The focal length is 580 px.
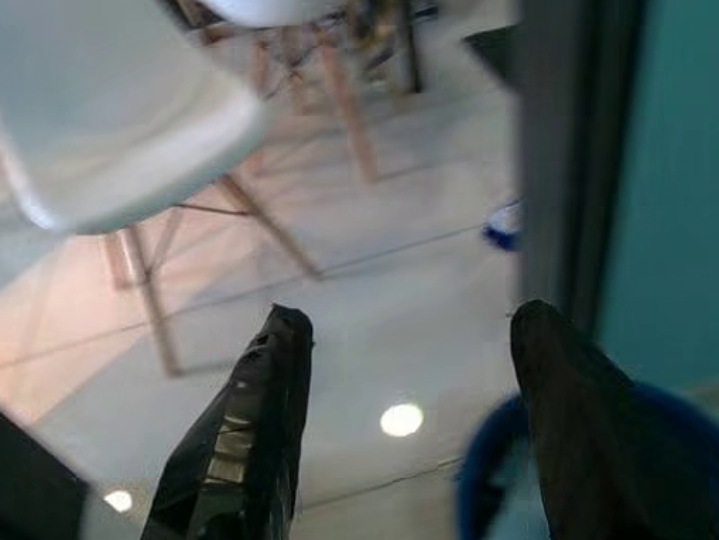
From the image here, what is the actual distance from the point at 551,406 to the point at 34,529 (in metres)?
0.947

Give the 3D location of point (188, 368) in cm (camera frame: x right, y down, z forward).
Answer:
(-33.8, 19.4, 113.6)

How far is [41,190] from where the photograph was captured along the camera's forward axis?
92.5 centimetres

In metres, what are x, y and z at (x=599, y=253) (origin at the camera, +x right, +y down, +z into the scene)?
(0.250, -0.017, 0.606)

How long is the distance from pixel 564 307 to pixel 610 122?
0.266 meters

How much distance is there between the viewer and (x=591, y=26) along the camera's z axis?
458 millimetres

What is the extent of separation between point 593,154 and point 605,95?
62mm

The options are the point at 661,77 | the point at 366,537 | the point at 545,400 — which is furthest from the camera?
the point at 366,537

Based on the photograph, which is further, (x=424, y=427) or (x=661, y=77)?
(x=424, y=427)

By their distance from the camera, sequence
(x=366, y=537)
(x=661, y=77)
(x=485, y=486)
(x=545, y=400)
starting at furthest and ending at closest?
1. (x=366, y=537)
2. (x=485, y=486)
3. (x=661, y=77)
4. (x=545, y=400)

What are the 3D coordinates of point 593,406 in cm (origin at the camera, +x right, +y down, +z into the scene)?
(3.1, 1.8, 7.6)

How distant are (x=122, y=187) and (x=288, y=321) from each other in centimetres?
89.4

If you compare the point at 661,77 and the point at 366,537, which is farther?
the point at 366,537

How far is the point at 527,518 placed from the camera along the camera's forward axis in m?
0.584

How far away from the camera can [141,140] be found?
1023mm

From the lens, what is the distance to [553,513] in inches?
3.20

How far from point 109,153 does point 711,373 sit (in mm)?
1013

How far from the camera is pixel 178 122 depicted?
1041 millimetres

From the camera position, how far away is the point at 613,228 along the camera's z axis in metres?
0.578

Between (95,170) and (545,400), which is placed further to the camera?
(95,170)

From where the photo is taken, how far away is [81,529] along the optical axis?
3.001 feet

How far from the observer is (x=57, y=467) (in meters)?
0.909

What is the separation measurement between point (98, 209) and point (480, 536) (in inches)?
27.08
